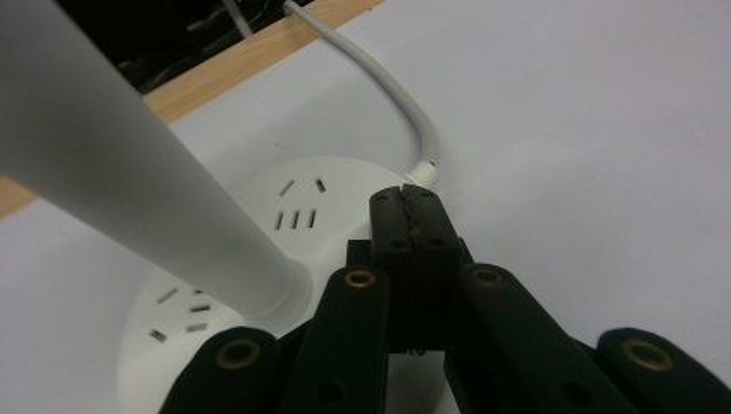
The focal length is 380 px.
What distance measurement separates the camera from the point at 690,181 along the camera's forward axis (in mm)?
132

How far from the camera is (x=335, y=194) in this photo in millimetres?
133

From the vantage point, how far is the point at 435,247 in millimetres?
78

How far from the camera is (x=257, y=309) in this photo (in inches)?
4.14

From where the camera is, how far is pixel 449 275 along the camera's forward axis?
7.9cm

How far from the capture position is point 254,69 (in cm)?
28.6

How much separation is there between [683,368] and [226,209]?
8.4cm

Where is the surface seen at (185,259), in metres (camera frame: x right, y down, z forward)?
(-0.039, 0.011, 0.080)

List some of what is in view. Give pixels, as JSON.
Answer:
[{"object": "white cord", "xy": [397, 92]}]

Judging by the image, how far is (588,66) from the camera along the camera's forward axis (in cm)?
17.4

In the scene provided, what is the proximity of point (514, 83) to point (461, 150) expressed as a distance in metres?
0.047

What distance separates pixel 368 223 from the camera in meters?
0.110

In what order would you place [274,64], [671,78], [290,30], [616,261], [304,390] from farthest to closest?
1. [290,30]
2. [274,64]
3. [671,78]
4. [616,261]
5. [304,390]

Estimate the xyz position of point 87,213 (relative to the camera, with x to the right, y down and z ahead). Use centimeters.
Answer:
(-4.8, 0.1, 6.4)

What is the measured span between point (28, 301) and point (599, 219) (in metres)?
0.271

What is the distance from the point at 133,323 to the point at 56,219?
14.9 cm

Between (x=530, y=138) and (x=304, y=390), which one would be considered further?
(x=530, y=138)

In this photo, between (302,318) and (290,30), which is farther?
(290,30)
